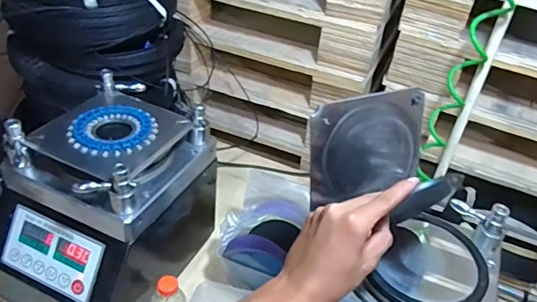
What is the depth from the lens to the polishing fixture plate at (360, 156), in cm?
58.8
